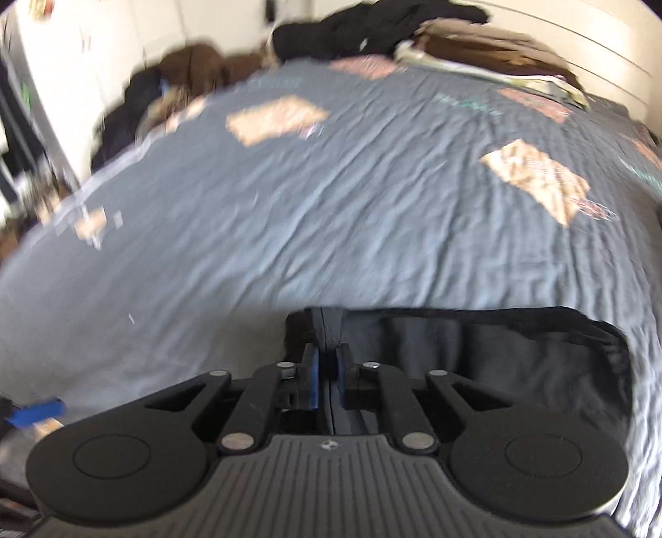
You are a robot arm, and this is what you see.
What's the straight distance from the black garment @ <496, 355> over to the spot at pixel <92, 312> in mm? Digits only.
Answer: 436
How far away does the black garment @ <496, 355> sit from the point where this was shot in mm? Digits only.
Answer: 213
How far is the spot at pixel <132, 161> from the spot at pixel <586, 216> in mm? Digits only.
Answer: 878
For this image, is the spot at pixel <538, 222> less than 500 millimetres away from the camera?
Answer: Yes.
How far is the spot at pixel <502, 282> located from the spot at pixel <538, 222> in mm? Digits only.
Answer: 143
